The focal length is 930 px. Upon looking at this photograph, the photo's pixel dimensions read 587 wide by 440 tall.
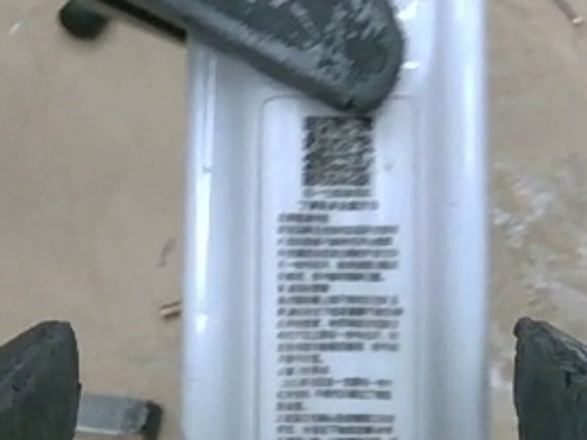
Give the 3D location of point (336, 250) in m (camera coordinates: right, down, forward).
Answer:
(0.006, 0.005, 0.140)

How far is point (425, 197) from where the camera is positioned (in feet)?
0.458

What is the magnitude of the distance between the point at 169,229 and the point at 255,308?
0.756 feet

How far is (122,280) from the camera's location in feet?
1.175

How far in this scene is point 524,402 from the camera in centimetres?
13.9

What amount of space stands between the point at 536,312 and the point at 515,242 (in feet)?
0.096

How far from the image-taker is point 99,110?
1.317ft

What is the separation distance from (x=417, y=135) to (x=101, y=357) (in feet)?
0.756

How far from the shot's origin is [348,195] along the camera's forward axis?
0.140 meters

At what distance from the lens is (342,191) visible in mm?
140

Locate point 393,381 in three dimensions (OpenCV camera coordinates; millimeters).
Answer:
(15, 24, 138)

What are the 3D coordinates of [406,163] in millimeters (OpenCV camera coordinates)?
(17, -9, 140)

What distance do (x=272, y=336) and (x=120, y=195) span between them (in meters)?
0.248

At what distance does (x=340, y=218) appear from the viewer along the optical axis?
140 mm

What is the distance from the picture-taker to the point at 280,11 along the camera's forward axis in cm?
13.5

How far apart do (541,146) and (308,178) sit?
0.251 m

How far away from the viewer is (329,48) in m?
0.135
